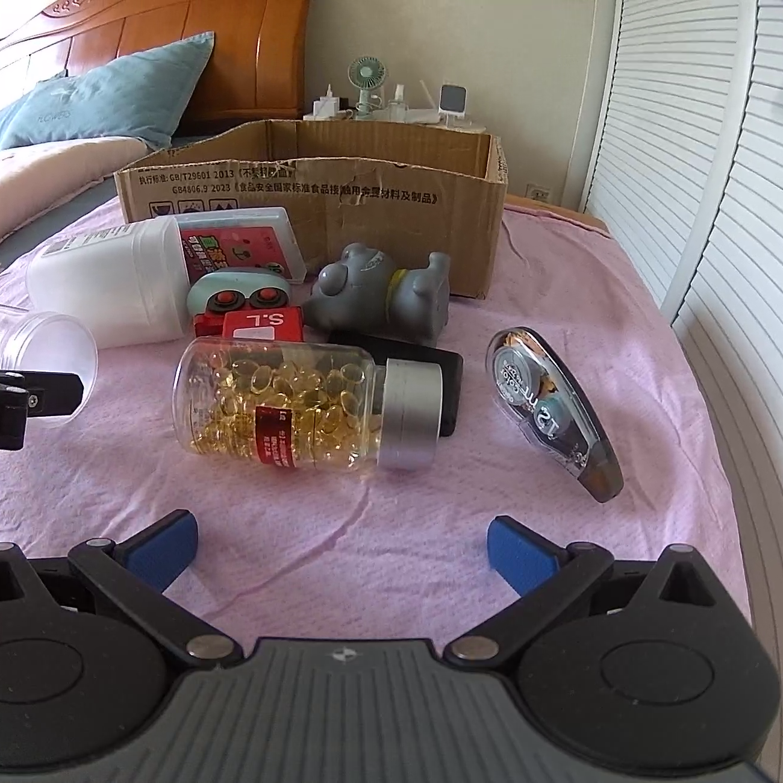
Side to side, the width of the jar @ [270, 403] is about 1.7 inches.
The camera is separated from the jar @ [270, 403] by 5.9 inches.
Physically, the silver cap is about 1.5 inches in length.
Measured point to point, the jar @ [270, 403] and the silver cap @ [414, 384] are 1.9 inches apart.
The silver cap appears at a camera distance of 5.8 inches.
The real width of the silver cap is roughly 0.8 inches.
